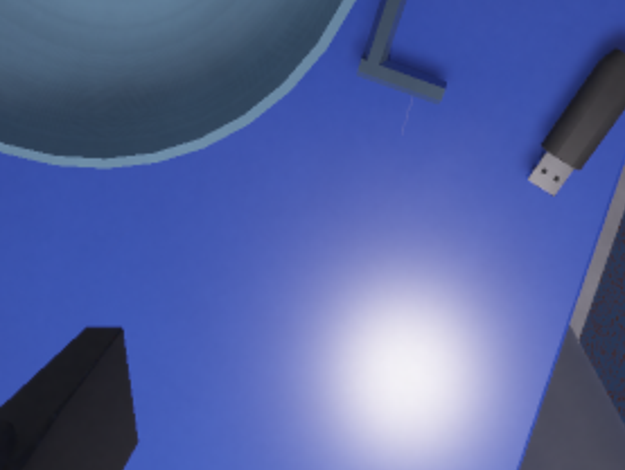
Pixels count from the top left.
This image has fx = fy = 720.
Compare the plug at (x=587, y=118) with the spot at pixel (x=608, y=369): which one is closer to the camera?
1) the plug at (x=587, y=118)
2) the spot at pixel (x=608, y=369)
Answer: 1
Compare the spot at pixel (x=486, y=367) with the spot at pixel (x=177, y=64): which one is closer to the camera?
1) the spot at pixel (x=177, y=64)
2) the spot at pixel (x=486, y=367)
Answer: 1
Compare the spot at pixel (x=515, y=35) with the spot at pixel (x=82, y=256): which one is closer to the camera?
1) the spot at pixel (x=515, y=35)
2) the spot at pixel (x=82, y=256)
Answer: 1
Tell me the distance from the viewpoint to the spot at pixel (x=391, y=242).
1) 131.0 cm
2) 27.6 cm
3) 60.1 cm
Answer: 2
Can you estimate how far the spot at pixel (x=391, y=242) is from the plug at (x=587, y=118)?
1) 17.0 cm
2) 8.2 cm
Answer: 2
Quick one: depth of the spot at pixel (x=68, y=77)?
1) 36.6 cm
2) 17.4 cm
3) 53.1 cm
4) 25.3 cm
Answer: 4
